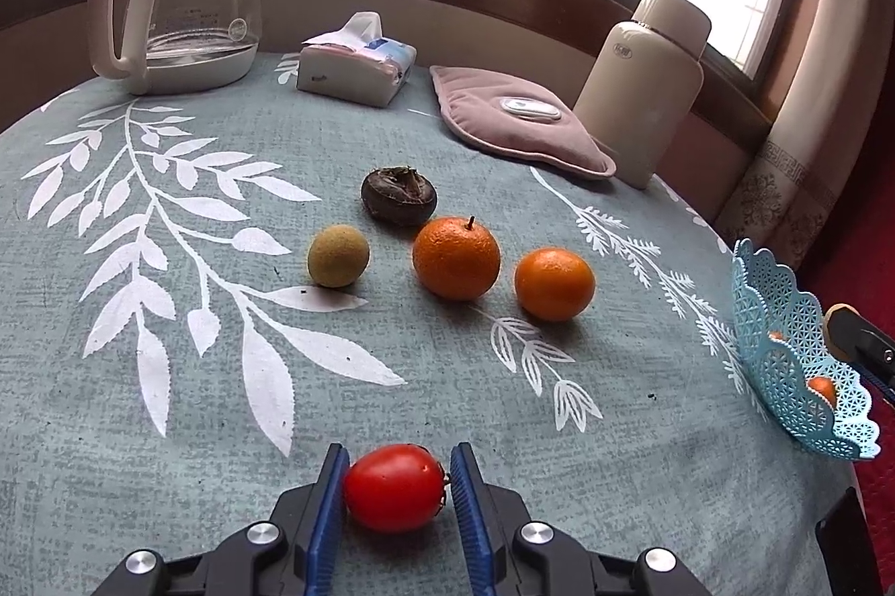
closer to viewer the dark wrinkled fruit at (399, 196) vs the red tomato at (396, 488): The red tomato
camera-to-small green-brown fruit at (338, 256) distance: 0.17 m
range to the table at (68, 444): 0.10 m
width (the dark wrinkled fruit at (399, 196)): 0.04 m
